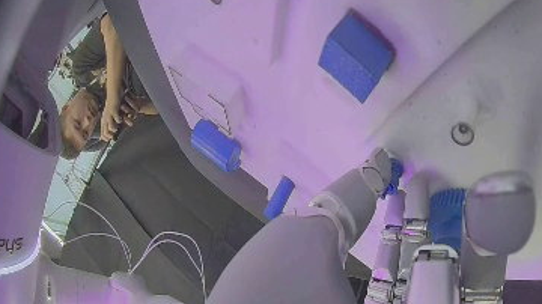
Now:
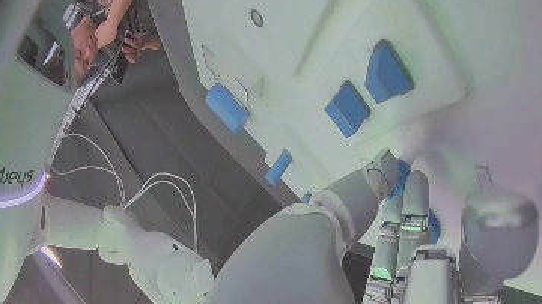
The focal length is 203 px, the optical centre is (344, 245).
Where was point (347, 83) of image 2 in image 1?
[349, 14]
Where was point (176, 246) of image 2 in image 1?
out of view
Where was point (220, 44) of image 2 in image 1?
[187, 60]
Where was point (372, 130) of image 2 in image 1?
[398, 91]
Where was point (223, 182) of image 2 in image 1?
[238, 235]
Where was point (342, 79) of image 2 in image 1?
[341, 11]
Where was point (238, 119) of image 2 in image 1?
[228, 154]
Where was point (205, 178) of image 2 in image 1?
[219, 234]
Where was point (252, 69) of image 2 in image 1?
[227, 79]
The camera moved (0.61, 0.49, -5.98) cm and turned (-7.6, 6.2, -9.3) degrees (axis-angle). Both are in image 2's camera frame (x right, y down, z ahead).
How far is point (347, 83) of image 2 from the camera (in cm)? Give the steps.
Same point in image 1: (349, 14)
Lens distortion: too large to triangulate
Estimated depth ≈ 10.6 cm
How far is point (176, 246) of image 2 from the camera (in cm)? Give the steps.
Same point in image 1: out of view, so can't triangulate
Estimated depth ≈ 31.9 cm
